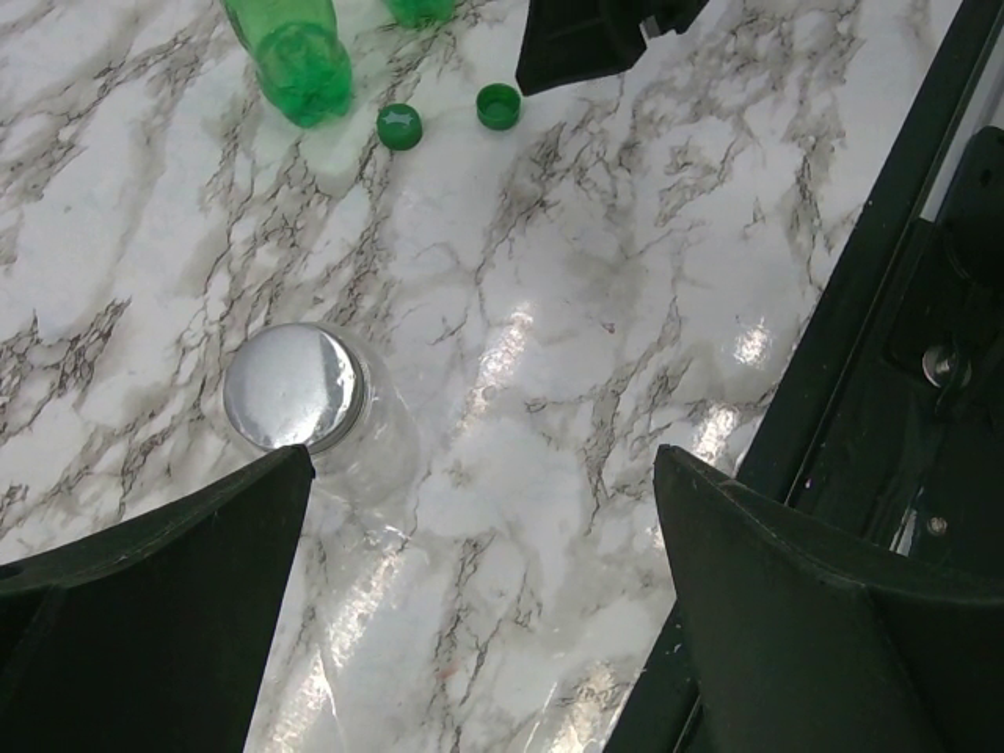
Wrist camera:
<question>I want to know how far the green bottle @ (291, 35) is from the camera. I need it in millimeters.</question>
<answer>346 mm</answer>
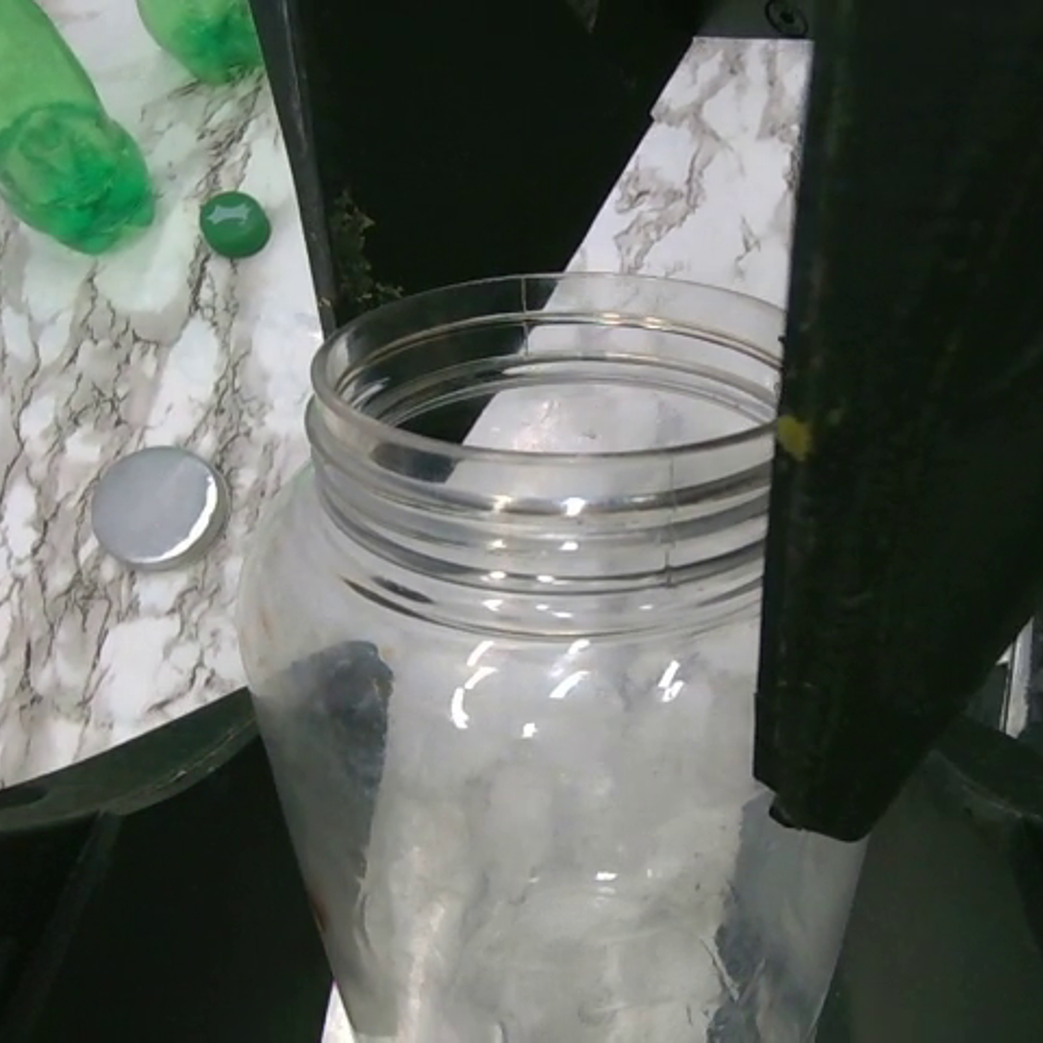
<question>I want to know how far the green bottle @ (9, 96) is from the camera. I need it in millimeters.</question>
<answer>318 mm</answer>
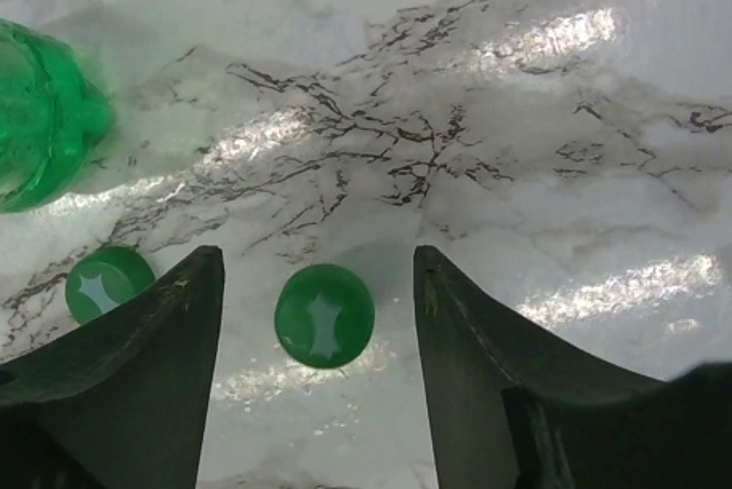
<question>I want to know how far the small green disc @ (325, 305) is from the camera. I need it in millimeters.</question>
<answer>184 mm</answer>
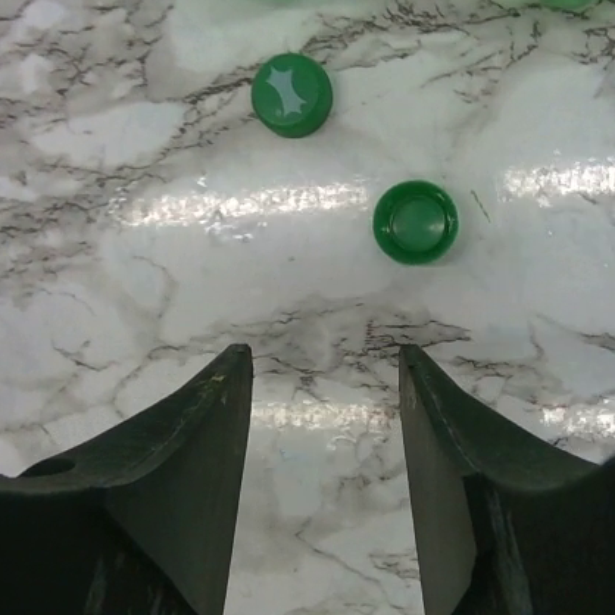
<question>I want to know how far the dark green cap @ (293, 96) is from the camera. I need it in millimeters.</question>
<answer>211 mm</answer>
